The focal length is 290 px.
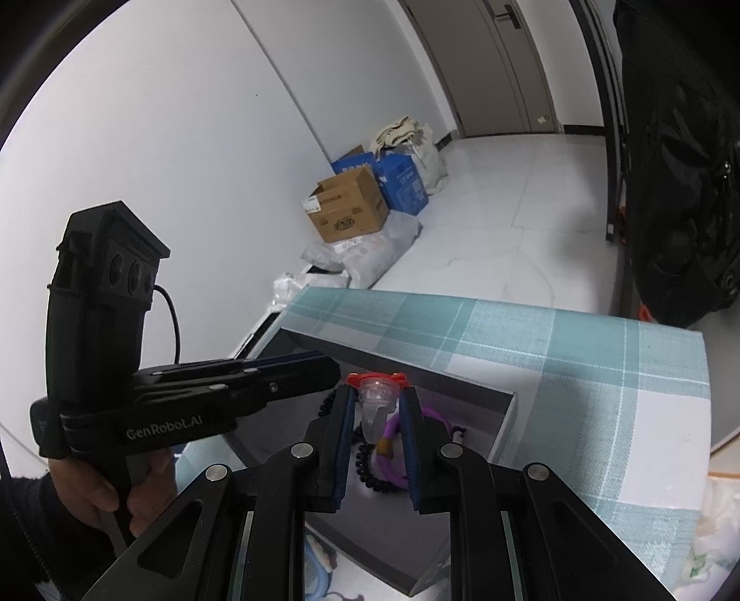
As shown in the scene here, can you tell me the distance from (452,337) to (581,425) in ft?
0.404

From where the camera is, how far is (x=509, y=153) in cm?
144.7

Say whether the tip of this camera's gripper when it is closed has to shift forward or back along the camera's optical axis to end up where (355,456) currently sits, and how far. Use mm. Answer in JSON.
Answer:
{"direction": "forward", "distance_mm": 53}

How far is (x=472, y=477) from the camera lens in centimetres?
6.5

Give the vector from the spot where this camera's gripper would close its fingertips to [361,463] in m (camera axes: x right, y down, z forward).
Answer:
(-0.012, 0.058, 0.044)

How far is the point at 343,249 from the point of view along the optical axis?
1056 millimetres

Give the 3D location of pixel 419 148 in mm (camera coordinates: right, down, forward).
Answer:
(205, -837, 1187)

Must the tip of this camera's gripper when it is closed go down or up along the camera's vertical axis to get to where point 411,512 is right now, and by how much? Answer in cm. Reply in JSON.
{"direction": "down", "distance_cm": 7.7}

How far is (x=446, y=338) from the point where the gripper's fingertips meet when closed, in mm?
114

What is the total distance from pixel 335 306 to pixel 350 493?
202 millimetres

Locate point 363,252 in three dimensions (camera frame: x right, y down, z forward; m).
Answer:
(-0.048, -0.245, 0.998)

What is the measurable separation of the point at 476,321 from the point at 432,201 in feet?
4.177

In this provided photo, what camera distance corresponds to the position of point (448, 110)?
1798 mm

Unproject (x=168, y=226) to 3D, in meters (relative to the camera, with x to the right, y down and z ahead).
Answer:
(-0.676, -0.307, 0.705)

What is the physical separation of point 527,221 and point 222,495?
116.2 cm

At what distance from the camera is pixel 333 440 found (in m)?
0.081

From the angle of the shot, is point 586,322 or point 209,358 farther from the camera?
point 209,358

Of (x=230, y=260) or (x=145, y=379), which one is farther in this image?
(x=230, y=260)

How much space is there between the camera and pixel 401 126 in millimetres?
1087

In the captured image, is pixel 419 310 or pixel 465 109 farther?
pixel 465 109

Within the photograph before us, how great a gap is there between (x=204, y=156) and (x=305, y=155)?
44.9 centimetres

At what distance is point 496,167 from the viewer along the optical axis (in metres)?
1.361

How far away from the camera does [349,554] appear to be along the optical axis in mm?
89

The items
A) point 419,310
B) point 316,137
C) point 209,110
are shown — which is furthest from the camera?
point 316,137

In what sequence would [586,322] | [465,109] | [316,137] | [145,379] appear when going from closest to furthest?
[145,379], [586,322], [316,137], [465,109]

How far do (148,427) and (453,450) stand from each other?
0.103 metres

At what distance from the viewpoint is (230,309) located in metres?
0.949
